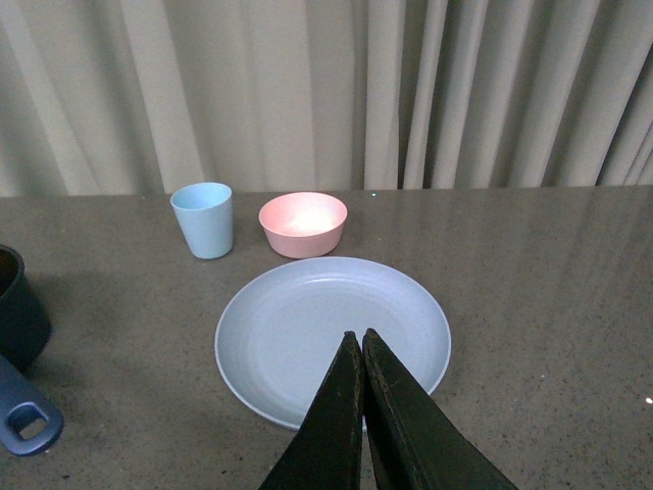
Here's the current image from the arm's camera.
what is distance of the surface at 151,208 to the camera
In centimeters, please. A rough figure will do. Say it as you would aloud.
Sixty-six centimetres.
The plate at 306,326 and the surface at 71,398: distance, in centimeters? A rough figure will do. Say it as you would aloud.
Twenty-two centimetres.
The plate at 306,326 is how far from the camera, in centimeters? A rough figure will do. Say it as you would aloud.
Forty-two centimetres.
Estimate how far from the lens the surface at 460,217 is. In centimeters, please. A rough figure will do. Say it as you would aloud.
Sixty-two centimetres.
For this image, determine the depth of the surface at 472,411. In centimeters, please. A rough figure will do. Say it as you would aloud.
Thirty-four centimetres.
